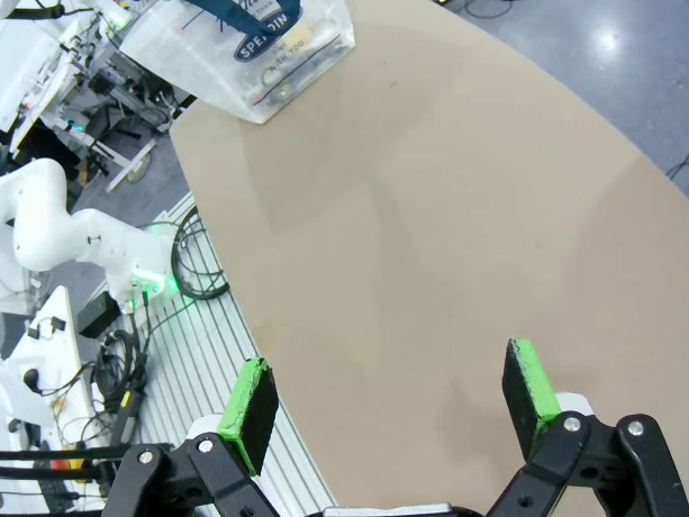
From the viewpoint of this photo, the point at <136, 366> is 0.64 meters away.
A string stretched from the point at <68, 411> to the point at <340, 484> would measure 0.56 meters.
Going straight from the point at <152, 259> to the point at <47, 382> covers 0.37 meters.
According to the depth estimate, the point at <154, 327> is 0.66 meters from the camera.
